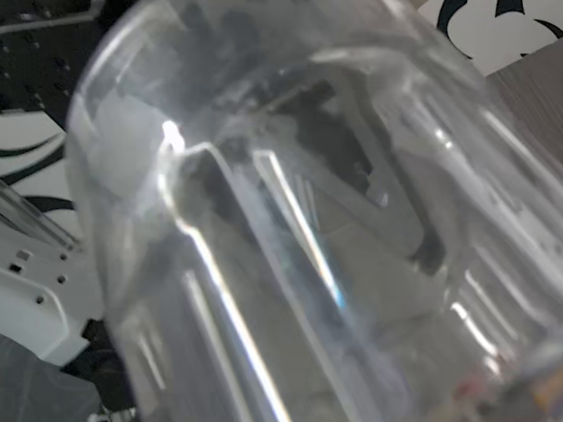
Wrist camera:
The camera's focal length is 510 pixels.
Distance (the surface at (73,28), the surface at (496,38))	590 mm.
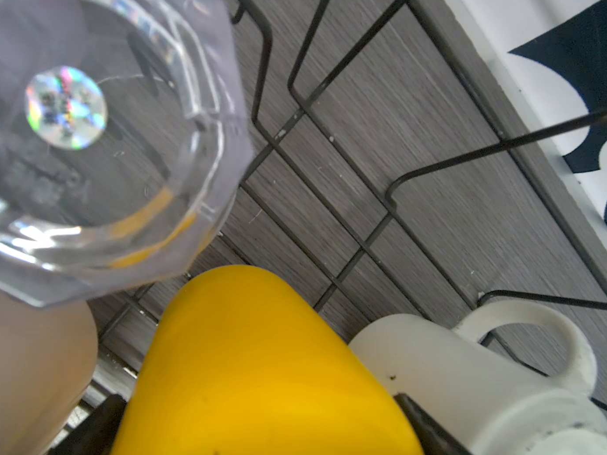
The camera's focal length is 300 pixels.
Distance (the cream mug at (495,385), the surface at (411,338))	40 mm.
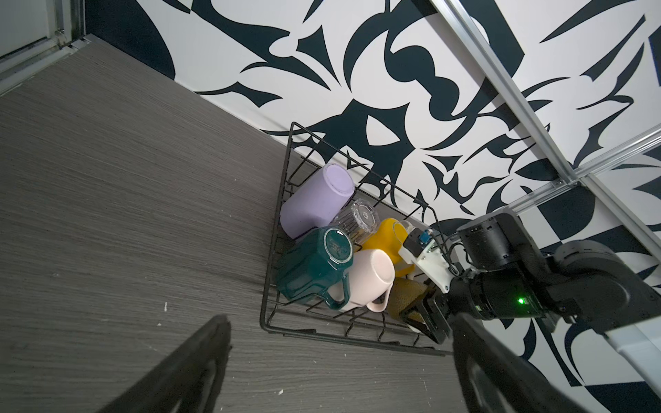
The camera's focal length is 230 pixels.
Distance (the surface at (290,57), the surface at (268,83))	73 mm.
